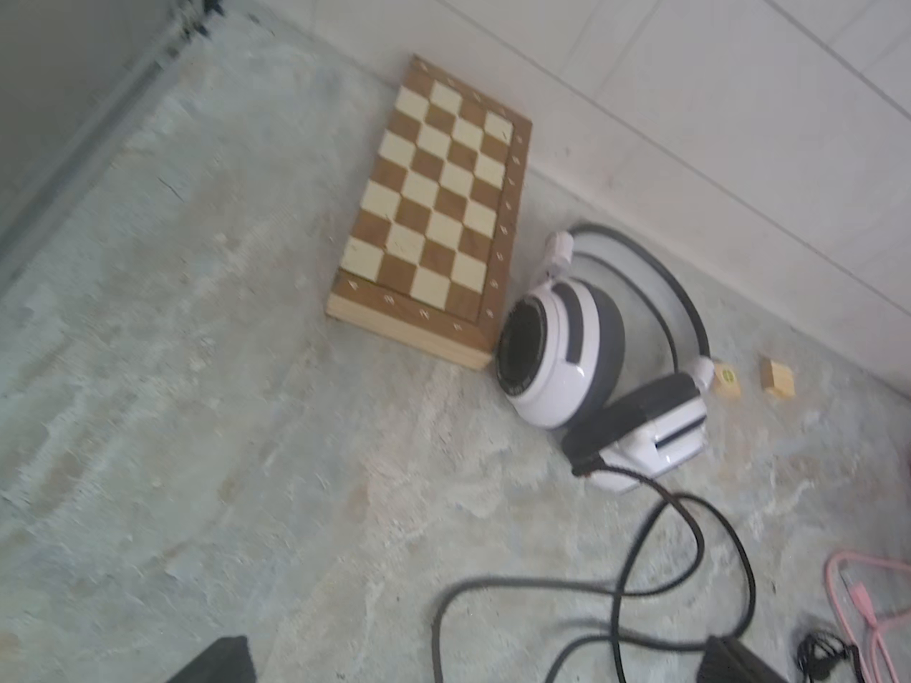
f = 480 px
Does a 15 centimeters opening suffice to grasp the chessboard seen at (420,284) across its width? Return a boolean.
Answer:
True
